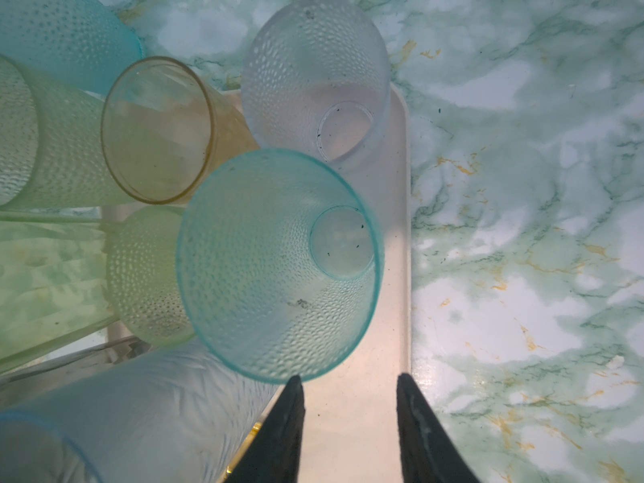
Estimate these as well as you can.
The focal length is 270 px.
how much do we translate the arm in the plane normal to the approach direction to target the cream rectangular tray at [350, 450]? Move 0.3 centimetres to the right and 15.1 centimetres down.
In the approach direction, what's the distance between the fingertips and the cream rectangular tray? About 5.7 centimetres along the axis.
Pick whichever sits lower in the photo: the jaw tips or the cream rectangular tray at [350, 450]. The cream rectangular tray at [350, 450] is lower in the photo.
